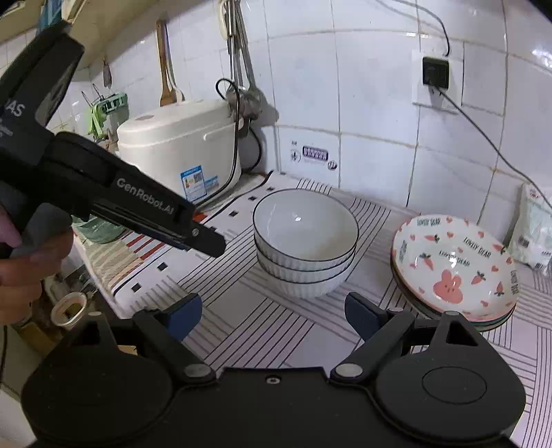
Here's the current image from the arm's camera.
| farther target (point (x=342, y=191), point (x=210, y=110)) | Point (x=342, y=191). |
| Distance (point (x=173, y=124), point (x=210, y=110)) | 8 cm. |
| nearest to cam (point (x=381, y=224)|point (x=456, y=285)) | Point (x=456, y=285). |
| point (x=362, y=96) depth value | 39 cm. |
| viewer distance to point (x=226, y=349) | 27 cm. |
